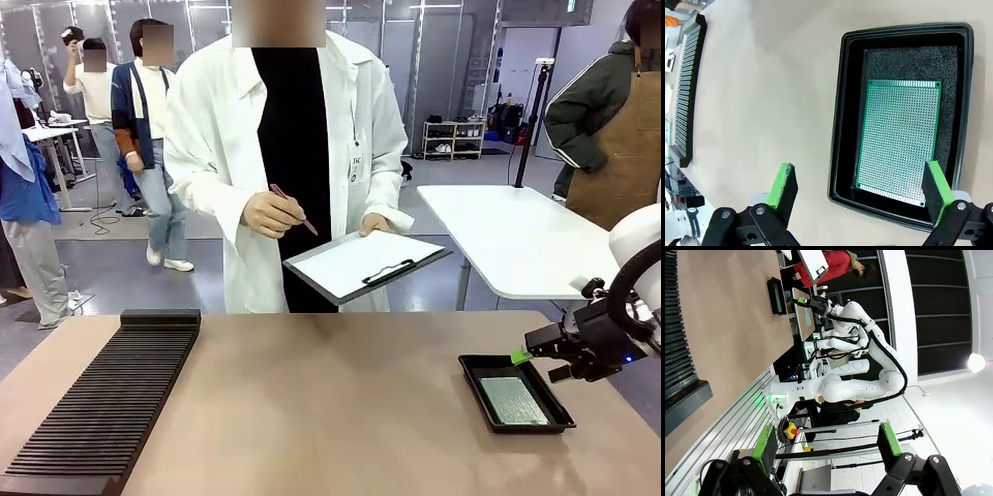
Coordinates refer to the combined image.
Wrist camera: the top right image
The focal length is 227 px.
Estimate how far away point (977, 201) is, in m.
0.18
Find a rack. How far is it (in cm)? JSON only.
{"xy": [687, 93], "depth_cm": 57.1}
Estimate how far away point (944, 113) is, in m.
0.20
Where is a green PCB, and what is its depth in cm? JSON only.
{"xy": [900, 139], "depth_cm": 22.2}
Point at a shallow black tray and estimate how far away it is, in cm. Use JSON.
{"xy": [847, 106], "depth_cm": 24.2}
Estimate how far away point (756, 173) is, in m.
0.37
